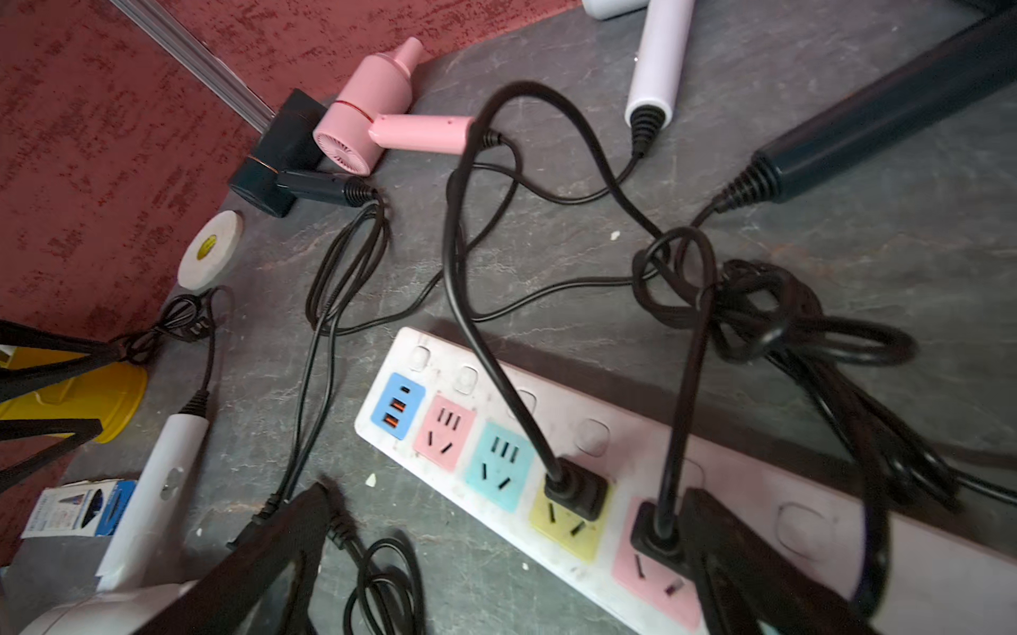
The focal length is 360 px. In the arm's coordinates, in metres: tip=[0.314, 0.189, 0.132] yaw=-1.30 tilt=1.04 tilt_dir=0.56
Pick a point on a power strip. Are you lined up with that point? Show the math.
Power strip: pixel (825, 527)
Where the gripper would land if lowered straight down: (584, 520)
Error right in the image ~ 0.088 m
Error up in the image ~ -0.003 m
Image right, in the arm's axes = (cos(yaw), sin(yaw)) = (cos(-1.30), sin(-1.30)) = (0.267, -0.964)
Image up, in the arm's axes = (-sin(yaw), cos(yaw)) = (0.964, 0.267)
Move = error right * image right + error up * image up = 0.088 * (0.267, -0.964) + (-0.003) * (0.964, 0.267) = (0.021, -0.086) m
New position = tip + move = (0.314, 0.189) + (0.021, -0.086) = (0.335, 0.103) m
Length of the move = sqrt(0.021**2 + (-0.086)**2) = 0.089 m
Lined up (within 0.02 m)? 0.089 >= 0.02, so no
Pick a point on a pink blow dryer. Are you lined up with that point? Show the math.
Pink blow dryer: pixel (369, 104)
Where the gripper would land if lowered straight down: (584, 520)
Error right in the image ~ -0.188 m
Error up in the image ~ 0.373 m
Image right, in the arm's axes = (cos(yaw), sin(yaw)) = (cos(-1.30), sin(-1.30)) = (0.267, -0.964)
Image up, in the arm's axes = (-sin(yaw), cos(yaw)) = (0.964, 0.267)
Move = error right * image right + error up * image up = -0.188 * (0.267, -0.964) + 0.373 * (0.964, 0.267) = (0.309, 0.281) m
New position = tip + move = (0.314, 0.189) + (0.309, 0.281) = (0.623, 0.470) m
Length of the move = sqrt(0.309**2 + 0.281**2) = 0.418 m
Lined up (within 0.02 m)? 0.418 >= 0.02, so no
